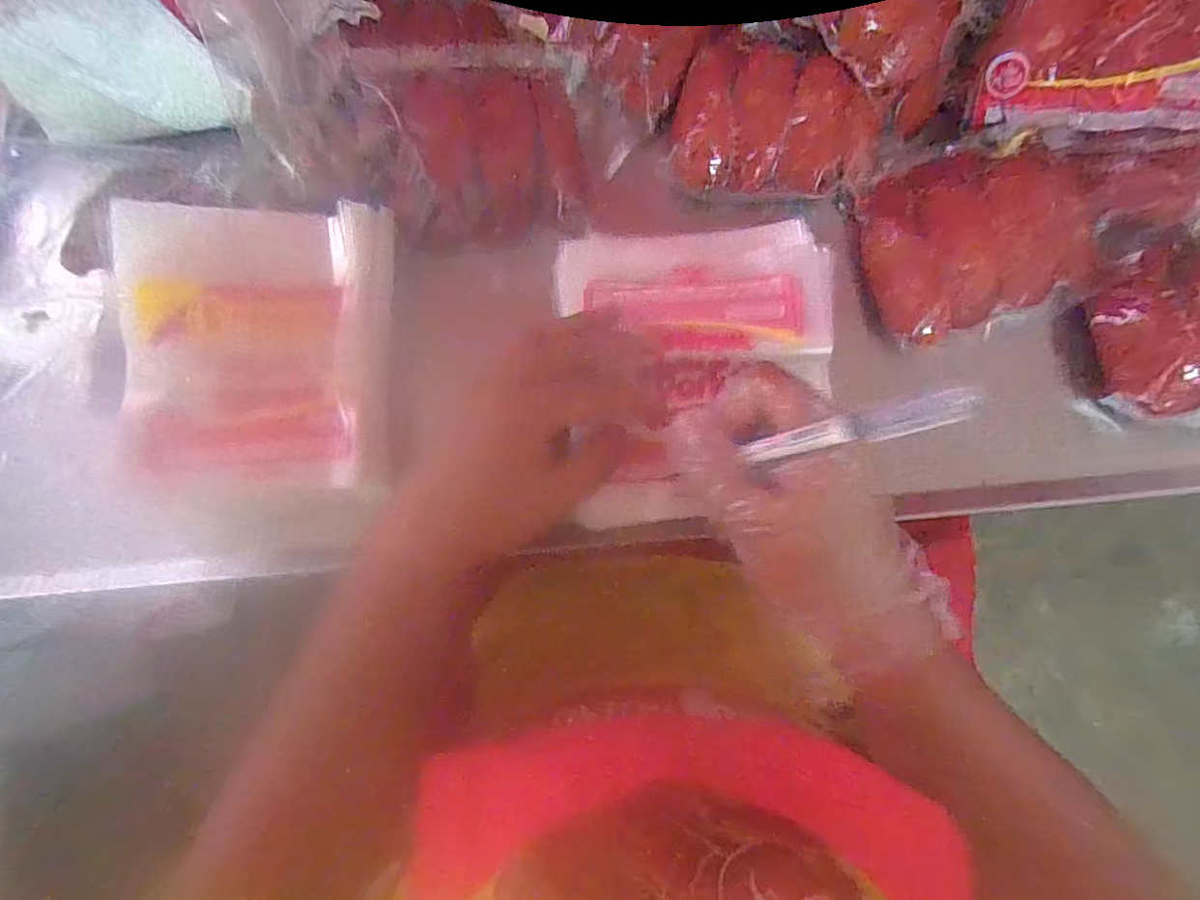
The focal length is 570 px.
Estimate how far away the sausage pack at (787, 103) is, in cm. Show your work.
Edge pixels: (671, 117), (881, 117)
Real size ≈ 13.2 cm
Size in the image = 881 − 671 = 210 px
Depth = focal length × real size ÷ size in the image = 570 × 13.2 ÷ 210 = 35.8 cm
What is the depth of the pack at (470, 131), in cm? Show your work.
Edge pixels: (355, 51), (583, 226)
Real size ≈ 18.5 cm
Size in the image = √((583 − 355)² + (226 − 51)²) = 287 px
Depth = focal length × real size ÷ size in the image = 570 × 18.5 ÷ 287 = 36.7 cm
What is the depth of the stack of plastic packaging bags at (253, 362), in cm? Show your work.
Edge pixels: (255, 210), (255, 480)
Real size ≈ 16.8 cm
Size in the image = 480 − 210 = 270 px
Depth = focal length × real size ÷ size in the image = 570 × 16.8 ÷ 270 = 35.5 cm
